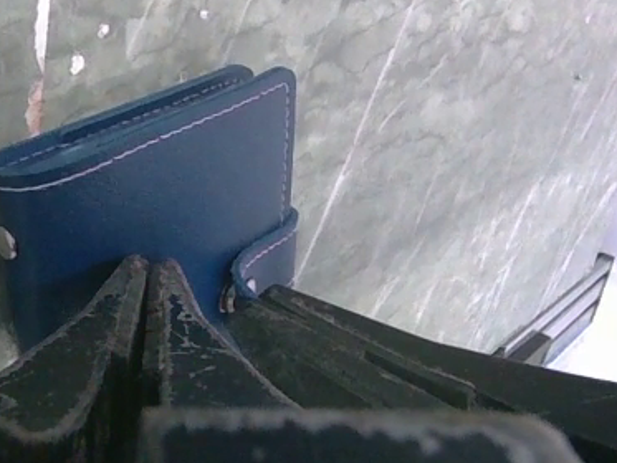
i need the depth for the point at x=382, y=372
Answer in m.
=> 0.148 metres
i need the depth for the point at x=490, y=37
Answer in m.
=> 0.295 metres
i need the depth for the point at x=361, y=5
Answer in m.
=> 0.209 metres
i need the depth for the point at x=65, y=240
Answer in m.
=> 0.130 metres
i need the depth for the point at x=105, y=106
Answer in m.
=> 0.142 metres
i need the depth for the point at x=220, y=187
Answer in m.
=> 0.159 metres
